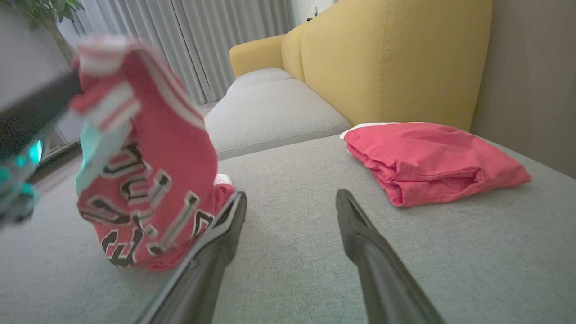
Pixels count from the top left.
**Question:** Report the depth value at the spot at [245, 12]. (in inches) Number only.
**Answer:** 118.0

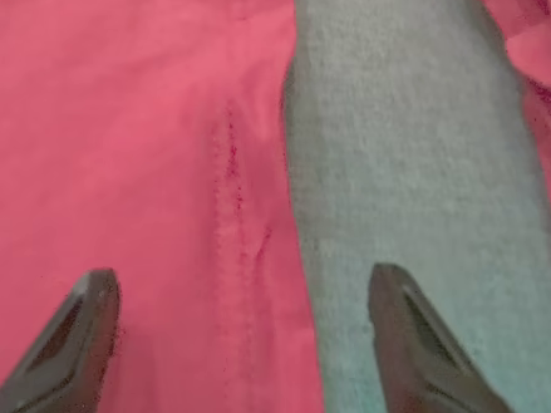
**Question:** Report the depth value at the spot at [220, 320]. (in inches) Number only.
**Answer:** 4.3

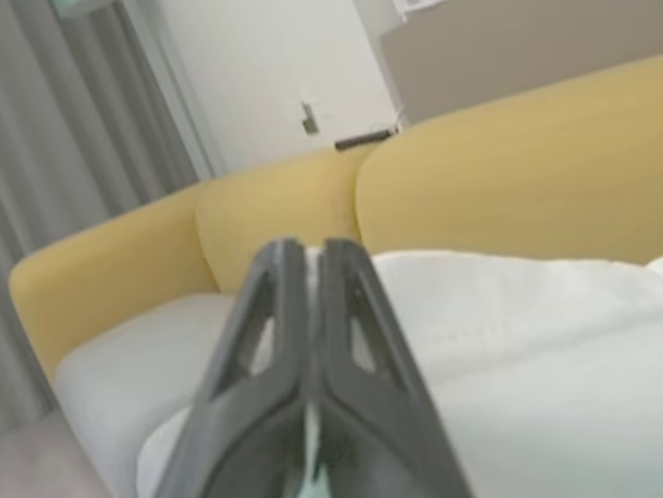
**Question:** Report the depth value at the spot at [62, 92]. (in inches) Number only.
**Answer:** 137.4

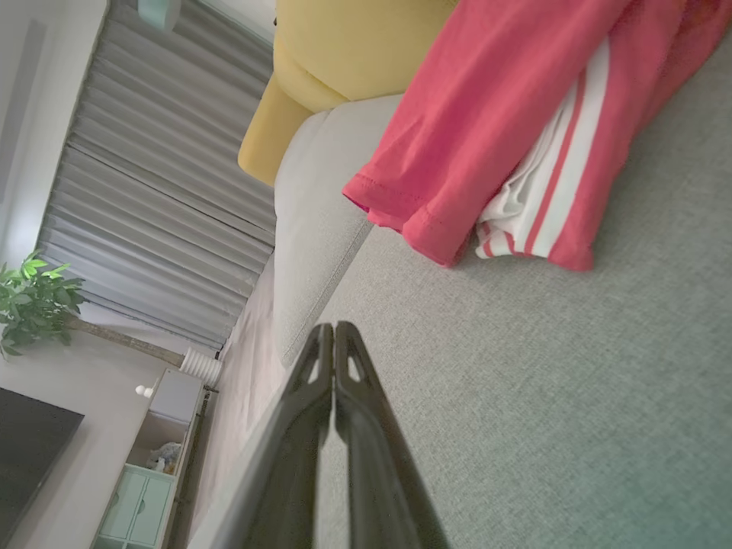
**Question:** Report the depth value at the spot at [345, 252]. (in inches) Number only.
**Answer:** 23.9

